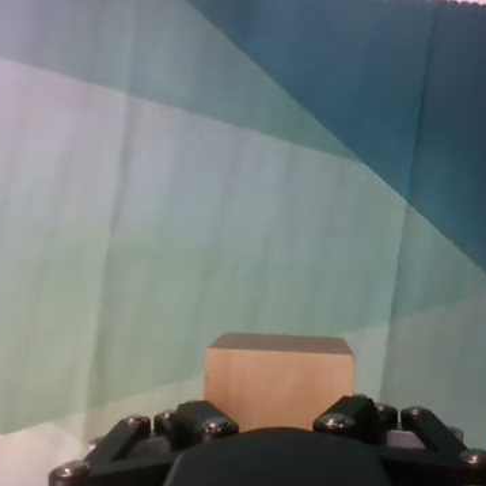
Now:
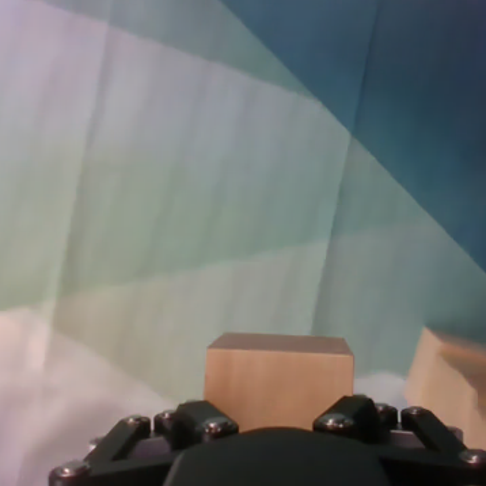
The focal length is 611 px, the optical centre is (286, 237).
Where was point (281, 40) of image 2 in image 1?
[322, 102]
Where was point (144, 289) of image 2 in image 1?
[183, 391]
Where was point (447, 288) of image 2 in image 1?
out of view
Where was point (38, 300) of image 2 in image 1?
[65, 413]
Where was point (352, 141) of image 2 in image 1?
[408, 210]
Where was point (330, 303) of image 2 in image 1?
[395, 394]
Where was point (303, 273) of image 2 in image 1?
[362, 362]
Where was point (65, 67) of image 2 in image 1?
[80, 146]
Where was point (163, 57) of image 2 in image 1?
[190, 129]
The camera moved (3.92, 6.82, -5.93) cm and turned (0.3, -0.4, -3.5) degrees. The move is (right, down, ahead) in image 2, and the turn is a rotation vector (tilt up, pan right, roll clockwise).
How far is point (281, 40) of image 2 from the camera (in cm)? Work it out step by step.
Same point in image 1: (322, 102)
Lens distortion: small
Corrected for the turn = (322, 102) rotated by (-0.3, 0.4, 3.5) degrees = (334, 108)
Disparity in y = 108 - 40 = 68 px
Pixels from centre = 108 - 237 = -129 px
Depth = (focal length * move down - pixels from centre * move ahead) / disparity = (611 * 6.82 - (-129) * (-5.93)) / 68 = (4167.02 - 764.97) / 68 = 3402.05 / 68 = 50.0 cm
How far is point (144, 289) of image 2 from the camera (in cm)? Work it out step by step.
Same point in image 1: (183, 391)
Lens distortion: small
Corrected for the turn = (183, 391) rotated by (-0.3, 0.4, 3.5) degrees = (178, 388)
Disparity in y = 388 - 289 = 99 px
Pixels from centre = 388 - 237 = 151 px
Depth = (focal length * move down - pixels from centre * move ahead) / disparity = (611 * 6.82 - 151 * (-5.93)) / 99 = (4167.02 - (-895.43)) / 99 = 5062.45 / 99 = 51.1 cm
